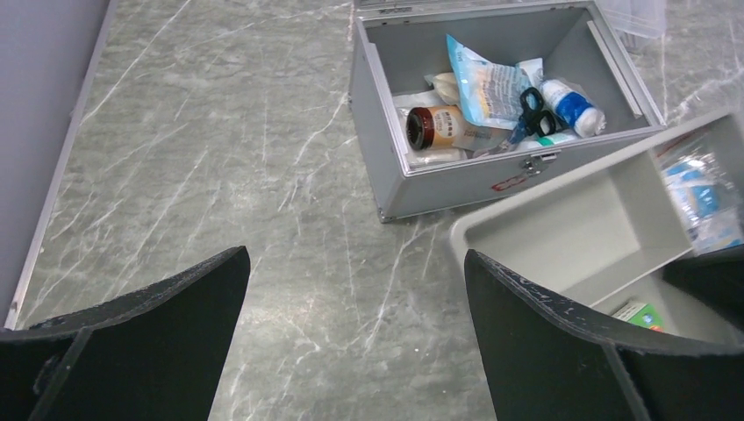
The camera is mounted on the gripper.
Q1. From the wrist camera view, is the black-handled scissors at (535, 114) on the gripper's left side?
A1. No.

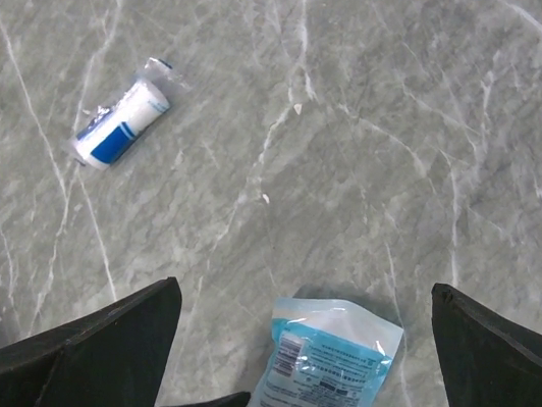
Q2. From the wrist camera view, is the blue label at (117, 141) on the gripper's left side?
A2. Yes.

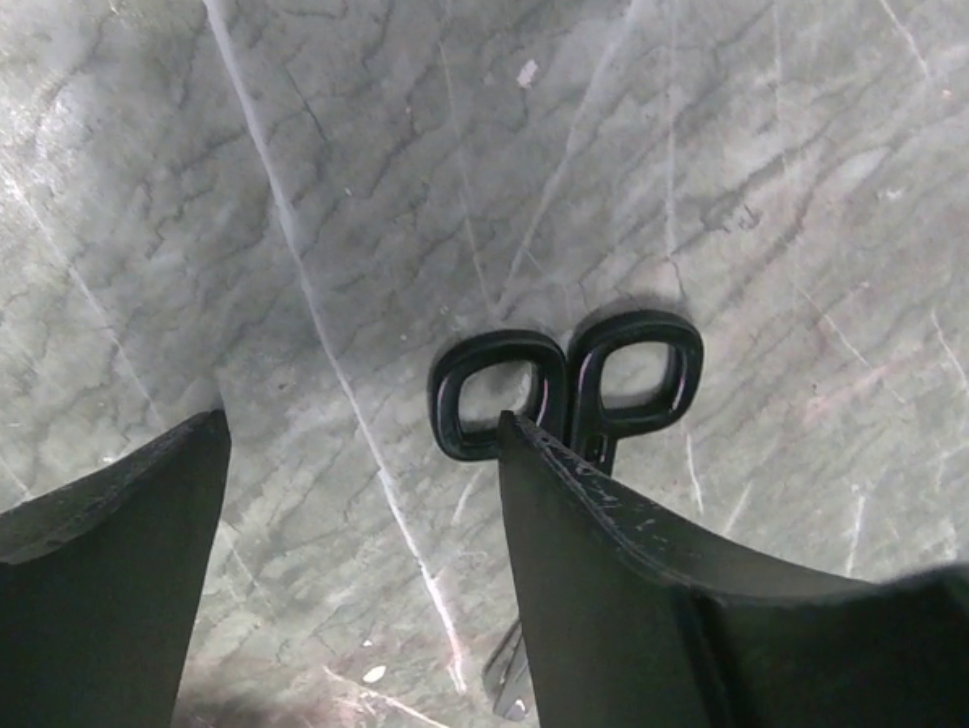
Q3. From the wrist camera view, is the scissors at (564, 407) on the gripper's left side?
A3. No.

